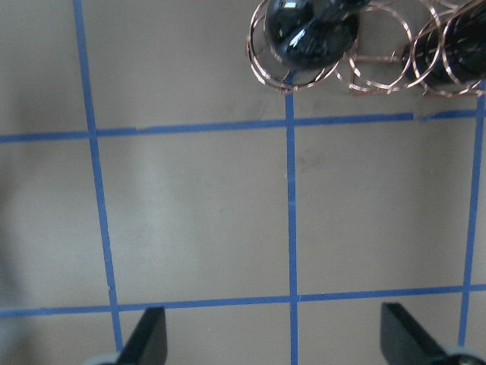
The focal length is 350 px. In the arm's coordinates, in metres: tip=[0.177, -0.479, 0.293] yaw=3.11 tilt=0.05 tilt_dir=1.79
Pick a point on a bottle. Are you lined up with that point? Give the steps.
Bottle: at (309, 33)
Spot straight below the gripper: (252, 196)
Gap right in the picture ≈ 0.037 m
Gap up in the picture ≈ 0.150 m
Picture right, in the arm's axes = (cos(yaw), sin(yaw)) = (cos(3.11), sin(3.11)) = (-1.000, 0.032)
Picture up, in the arm's axes = (-sin(yaw), cos(yaw)) = (-0.032, -1.000)
Move = gap right × picture right + gap up × picture up = 0.037 × (-1.000, 0.032) + 0.150 × (-0.032, -1.000) = (-0.042, -0.149) m
Target = tip + move = (0.177, -0.479) + (-0.042, -0.149) = (0.135, -0.628) m
Length of the move = √((-0.042)² + (-0.149)²) = 0.155 m
Lined up (within 0.02 m)? 0.155 ≥ 0.02, so no
